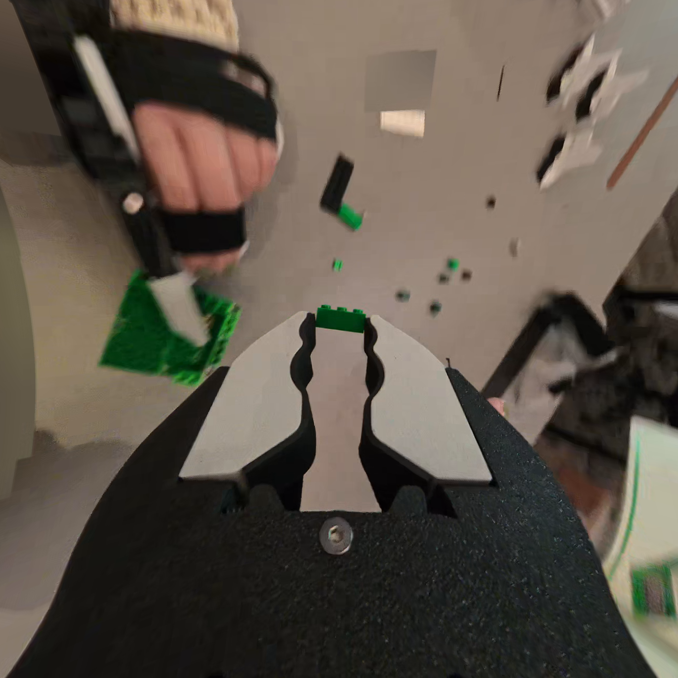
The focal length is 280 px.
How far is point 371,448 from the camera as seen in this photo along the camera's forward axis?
0.231 ft

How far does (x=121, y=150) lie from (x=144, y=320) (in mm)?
96

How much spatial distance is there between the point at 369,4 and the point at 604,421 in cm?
287.6

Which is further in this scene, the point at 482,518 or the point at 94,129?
the point at 94,129

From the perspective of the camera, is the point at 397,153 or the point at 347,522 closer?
the point at 347,522

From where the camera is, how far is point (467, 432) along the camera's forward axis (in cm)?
7.3

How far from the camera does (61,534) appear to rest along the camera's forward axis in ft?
0.746

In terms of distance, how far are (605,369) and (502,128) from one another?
12.21 inches

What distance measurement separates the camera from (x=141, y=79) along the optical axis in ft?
0.394

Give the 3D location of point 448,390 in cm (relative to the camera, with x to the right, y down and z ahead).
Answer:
(3.3, 1.5, 8.5)

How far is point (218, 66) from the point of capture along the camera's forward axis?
5.24 inches

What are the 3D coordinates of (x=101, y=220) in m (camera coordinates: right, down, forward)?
(-0.165, -0.082, 0.197)

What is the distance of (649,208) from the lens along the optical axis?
0.527 meters

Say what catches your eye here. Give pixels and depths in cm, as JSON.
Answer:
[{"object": "table", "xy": [403, 205], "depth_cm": 28.9}, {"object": "small green brick", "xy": [340, 320], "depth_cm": 13.9}]

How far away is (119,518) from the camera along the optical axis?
5.5 cm

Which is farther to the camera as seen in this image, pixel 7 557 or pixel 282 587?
pixel 7 557

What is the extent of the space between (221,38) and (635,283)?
278.0 cm

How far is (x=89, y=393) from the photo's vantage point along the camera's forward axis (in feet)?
0.708
